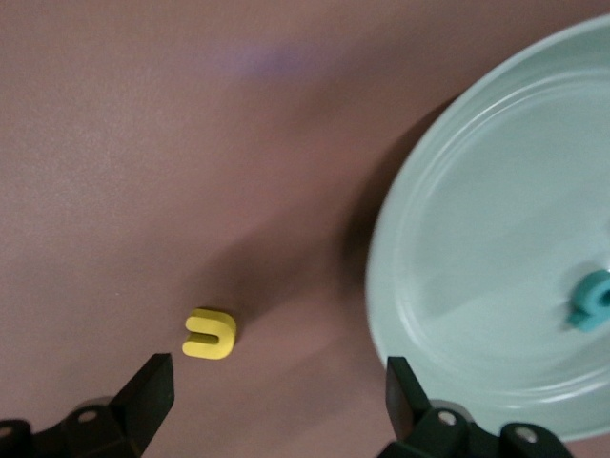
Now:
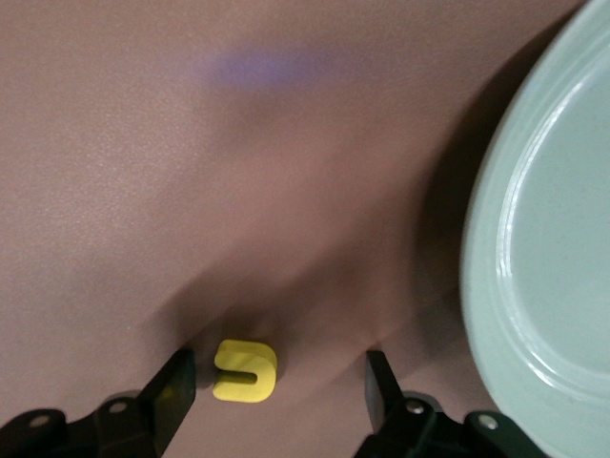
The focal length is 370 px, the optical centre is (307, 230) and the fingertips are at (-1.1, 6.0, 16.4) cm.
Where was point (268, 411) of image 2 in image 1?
[225, 366]
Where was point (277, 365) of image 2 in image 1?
[236, 330]
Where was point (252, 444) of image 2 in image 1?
[210, 394]
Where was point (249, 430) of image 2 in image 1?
[209, 383]
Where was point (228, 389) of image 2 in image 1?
[194, 347]
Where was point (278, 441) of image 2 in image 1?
[233, 392]
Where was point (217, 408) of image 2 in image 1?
[184, 362]
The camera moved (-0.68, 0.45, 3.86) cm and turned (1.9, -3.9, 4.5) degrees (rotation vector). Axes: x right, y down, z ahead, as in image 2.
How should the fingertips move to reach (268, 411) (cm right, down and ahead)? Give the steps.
In image 1: (225, 366)
Lens distortion: small
With the camera's turn undone = (225, 366) rotated by (-1.9, 3.9, -4.5) degrees = (262, 383)
Parallax in y = 383 - 411 = -28 px
Pixels from centre = 383 - 230 = 153 px
Depth = (focal length * move down - pixels from centre * move ahead) / parallax = (370 * 0.45 - 153 * 3.86) / (-28) = (166.5 - 590.58) / (-28) = -424.08 / (-28) = 15.1 cm
Right of the camera = (x - centre x) * depth / focal length = (268 - 307) * 15.1 / 370 = -1.6 cm
Down from the camera = (y - centre y) * depth / focal length = (411 - 230) * 15.1 / 370 = 7.4 cm
Offset = (right, down, depth) - fingertips = (-1.6, 7.4, 15.1) - (-1.1, 6.0, 16.4) = (-0.5, 1.4, -1.3) cm
If I closed now, would that point be between the fingertips? maybe
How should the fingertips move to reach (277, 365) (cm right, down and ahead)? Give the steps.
In image 1: (236, 330)
Lens distortion: small, but the shift is too small to rely on once the turn is undone
Depth by eye: about 15.2 cm
Right of the camera = (x - centre x) * depth / focal length = (277 - 307) * 15.2 / 370 = -1.2 cm
Down from the camera = (y - centre y) * depth / focal length = (365 - 230) * 15.2 / 370 = 5.5 cm
Offset = (right, down, depth) - fingertips = (-1.2, 5.5, 15.2) - (-1.1, 6.0, 16.4) = (-0.1, -0.5, -1.2) cm
If I closed now, would that point be between the fingertips? yes
